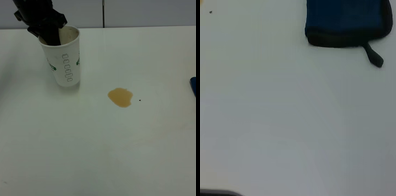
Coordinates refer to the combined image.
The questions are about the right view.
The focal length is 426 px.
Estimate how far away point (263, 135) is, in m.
0.501
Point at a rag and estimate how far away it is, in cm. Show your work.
Position in the image: (347, 10)
Edges: (306, 17), (392, 22)
Size in pixels = sqrt((392 - 306)**2 + (22 - 17)**2) = 86 px
True size ~ 11.5 cm
Distance = focal length * true size / size in pixels = 426 * 11.5 / 86 = 57.0 cm
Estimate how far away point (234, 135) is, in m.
0.503
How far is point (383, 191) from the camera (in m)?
0.459
